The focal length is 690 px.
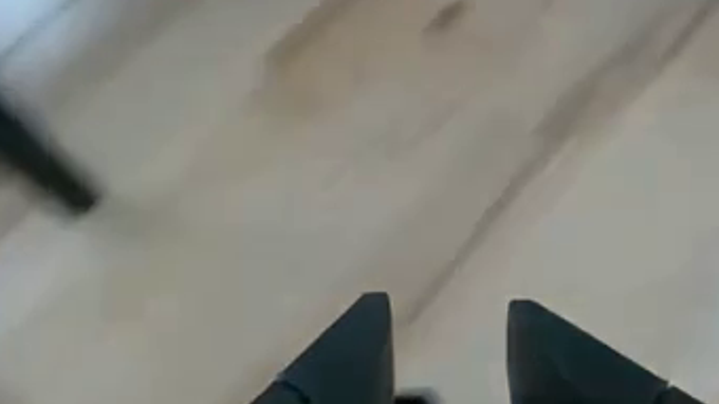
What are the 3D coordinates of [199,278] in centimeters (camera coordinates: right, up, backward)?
(-6.0, -2.9, -26.0)

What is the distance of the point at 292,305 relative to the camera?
0.827ft

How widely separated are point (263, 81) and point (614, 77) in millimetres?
144

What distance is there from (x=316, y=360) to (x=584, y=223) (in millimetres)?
192

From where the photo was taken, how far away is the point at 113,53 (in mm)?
304

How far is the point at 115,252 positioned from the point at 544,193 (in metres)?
0.166

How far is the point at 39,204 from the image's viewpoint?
11.00 inches

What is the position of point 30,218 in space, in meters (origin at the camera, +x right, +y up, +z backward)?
(-0.130, -0.007, -0.277)

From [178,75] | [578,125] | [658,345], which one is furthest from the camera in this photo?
[178,75]

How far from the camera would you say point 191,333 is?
253 millimetres

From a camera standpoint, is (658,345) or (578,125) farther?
(578,125)

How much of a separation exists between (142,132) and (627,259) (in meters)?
0.198

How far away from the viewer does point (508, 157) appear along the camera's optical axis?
0.264m

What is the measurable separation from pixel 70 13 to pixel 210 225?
0.128 metres

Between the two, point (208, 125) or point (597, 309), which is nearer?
point (597, 309)

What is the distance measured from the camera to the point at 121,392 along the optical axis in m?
0.248

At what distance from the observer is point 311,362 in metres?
0.081

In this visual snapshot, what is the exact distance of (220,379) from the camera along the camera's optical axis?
9.66 inches

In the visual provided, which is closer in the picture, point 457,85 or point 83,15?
point 457,85

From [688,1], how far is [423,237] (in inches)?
6.02

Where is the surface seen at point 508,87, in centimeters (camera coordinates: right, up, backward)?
(6.1, 4.6, -27.6)

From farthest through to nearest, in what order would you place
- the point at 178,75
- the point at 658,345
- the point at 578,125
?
the point at 178,75 > the point at 578,125 > the point at 658,345

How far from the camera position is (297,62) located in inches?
11.47
